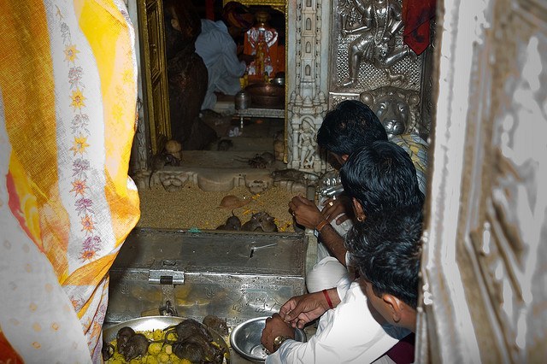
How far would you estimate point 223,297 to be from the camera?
3756mm

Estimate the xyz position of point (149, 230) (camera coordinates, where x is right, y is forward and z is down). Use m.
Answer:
(-0.84, 4.22, 0.33)

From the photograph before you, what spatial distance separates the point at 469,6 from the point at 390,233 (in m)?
1.31

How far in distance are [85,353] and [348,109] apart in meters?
2.69

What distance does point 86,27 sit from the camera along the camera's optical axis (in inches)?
57.6

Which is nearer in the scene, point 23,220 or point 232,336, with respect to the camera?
point 23,220

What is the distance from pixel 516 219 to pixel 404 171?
8.23 feet

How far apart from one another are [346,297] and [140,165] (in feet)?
13.5

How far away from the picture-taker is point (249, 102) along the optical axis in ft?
27.9

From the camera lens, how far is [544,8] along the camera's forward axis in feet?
1.86

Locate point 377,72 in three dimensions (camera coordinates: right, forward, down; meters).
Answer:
(0.99, 5.93, -1.04)

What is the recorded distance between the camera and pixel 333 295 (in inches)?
128

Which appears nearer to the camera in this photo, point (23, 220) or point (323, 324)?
point (23, 220)

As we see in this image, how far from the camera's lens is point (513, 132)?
2.15 feet

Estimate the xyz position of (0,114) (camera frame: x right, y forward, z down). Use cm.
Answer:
(-61, 141, -15)

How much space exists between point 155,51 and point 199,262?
11.3ft

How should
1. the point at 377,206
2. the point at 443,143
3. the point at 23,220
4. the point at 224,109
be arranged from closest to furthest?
the point at 443,143
the point at 23,220
the point at 377,206
the point at 224,109

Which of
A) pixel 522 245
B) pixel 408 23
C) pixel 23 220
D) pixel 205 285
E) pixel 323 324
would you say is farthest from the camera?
pixel 408 23

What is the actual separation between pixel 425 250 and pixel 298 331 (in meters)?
2.47

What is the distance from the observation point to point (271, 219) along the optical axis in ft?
16.8

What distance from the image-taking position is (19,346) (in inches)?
54.1

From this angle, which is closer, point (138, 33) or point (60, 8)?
point (60, 8)

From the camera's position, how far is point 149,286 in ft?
12.4
